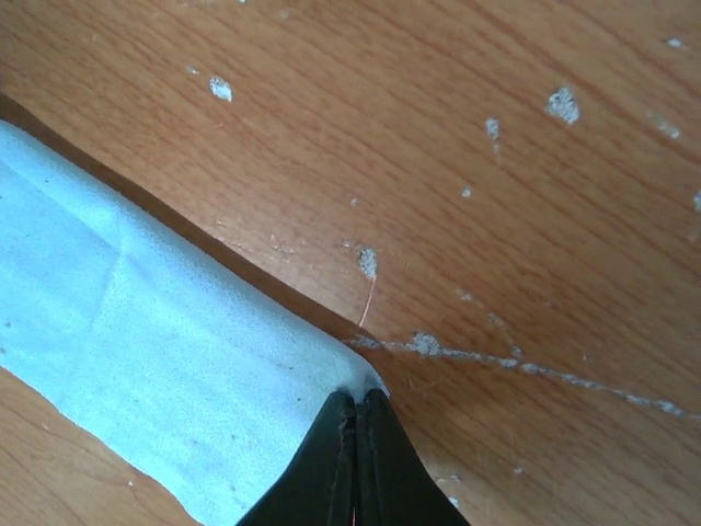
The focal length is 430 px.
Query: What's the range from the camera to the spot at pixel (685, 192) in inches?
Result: 2.9 inches.
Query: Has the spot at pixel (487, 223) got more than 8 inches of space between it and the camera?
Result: No.
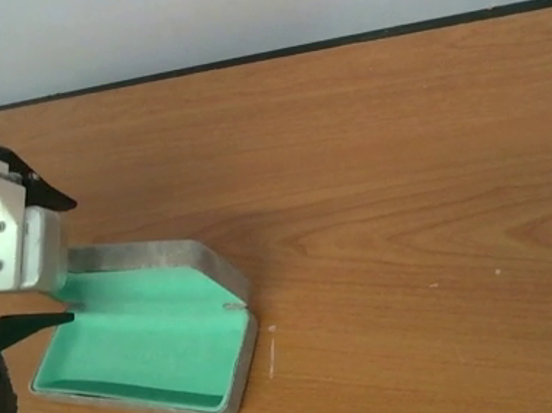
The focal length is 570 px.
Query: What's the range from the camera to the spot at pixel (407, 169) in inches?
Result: 15.0 inches.
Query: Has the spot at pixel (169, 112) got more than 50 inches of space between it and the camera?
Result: No.
